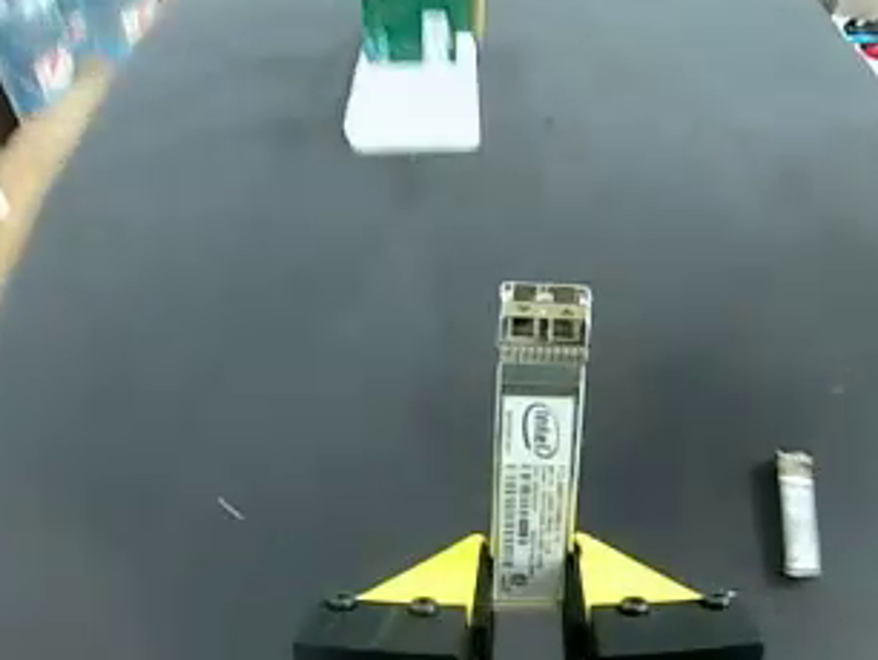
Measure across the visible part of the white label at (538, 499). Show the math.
True span: about 1.3 cm
Opposite edges: (497, 497), (572, 501)
Span in pixels = sqrt((572 - 497)^2 + (501 - 497)^2) = 75 px
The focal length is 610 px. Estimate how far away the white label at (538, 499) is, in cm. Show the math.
Depth = focal length * true span / span in pixels = 610 * 1.3 / 75 = 10.6 cm
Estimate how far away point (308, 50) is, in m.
0.409
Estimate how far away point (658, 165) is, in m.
0.364
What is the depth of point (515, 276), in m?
0.305
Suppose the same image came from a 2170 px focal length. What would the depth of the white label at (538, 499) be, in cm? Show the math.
Depth = focal length * true span / span in pixels = 2170 * 1.3 / 75 = 37.6 cm
